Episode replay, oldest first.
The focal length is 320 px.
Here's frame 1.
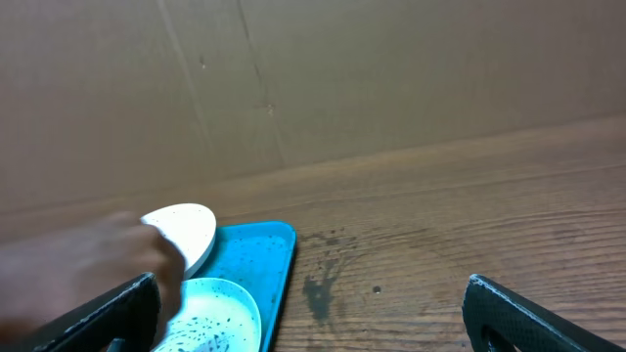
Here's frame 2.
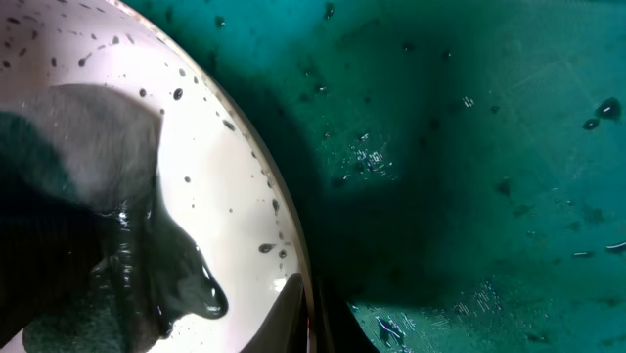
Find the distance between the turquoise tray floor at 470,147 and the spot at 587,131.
approx. 0.02 m
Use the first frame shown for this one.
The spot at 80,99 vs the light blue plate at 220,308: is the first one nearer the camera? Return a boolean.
false
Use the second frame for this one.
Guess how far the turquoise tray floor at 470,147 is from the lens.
approx. 0.07 m
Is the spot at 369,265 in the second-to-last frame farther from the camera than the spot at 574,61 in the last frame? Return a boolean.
true
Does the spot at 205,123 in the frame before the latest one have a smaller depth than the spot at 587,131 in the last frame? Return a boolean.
false
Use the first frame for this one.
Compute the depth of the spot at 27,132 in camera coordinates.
approx. 0.70 m
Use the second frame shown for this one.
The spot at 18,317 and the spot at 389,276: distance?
approx. 0.11 m
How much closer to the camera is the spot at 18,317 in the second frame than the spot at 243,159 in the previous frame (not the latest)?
0.56 m
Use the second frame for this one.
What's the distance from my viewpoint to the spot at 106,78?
approx. 0.10 m
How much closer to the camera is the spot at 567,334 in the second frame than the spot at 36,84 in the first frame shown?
0.57 m
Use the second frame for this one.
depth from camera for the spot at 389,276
approx. 0.09 m
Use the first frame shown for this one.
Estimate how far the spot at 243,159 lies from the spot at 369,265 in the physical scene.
approx. 0.39 m
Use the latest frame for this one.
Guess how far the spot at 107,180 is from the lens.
approx. 0.10 m
